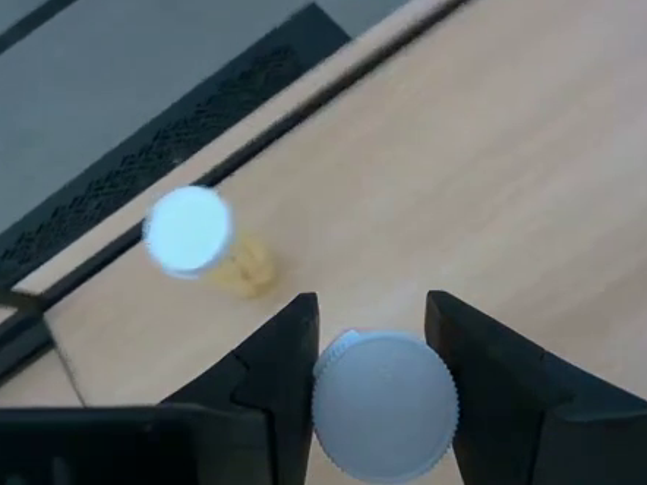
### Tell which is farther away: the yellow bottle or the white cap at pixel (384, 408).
yellow bottle

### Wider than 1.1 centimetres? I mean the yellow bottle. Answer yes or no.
Yes

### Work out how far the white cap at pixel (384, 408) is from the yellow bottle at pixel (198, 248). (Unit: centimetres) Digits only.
7.7

